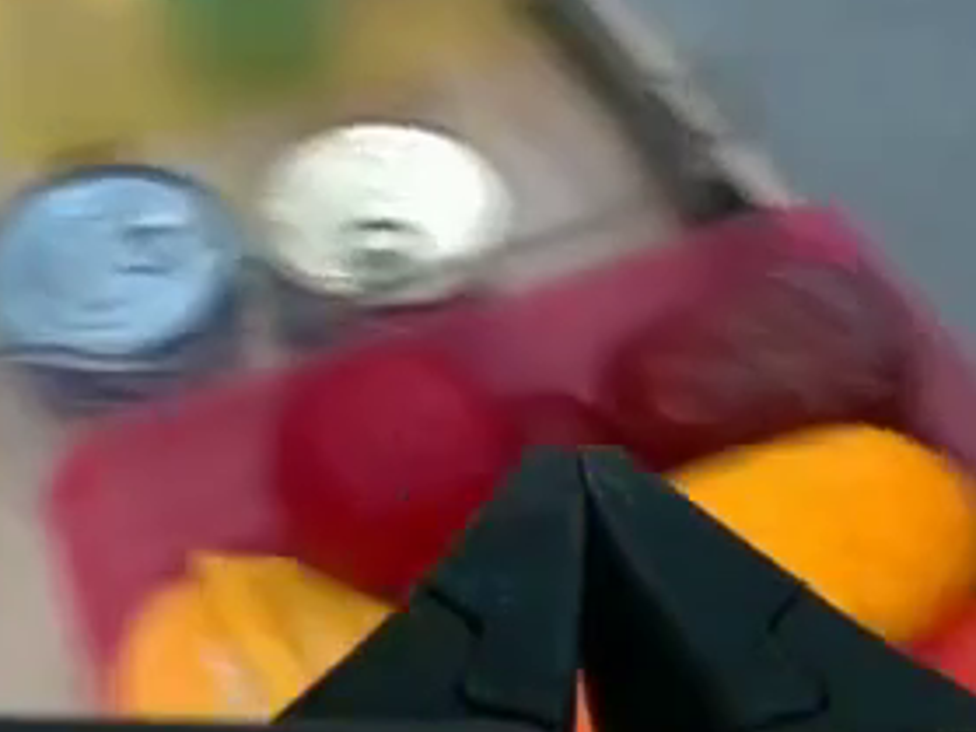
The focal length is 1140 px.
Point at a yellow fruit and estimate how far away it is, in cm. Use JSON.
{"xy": [841, 499], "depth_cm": 27.4}
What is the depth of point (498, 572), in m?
0.076
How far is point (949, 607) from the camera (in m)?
0.289
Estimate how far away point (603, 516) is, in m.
0.087
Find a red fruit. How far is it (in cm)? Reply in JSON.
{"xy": [400, 443], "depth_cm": 28.8}
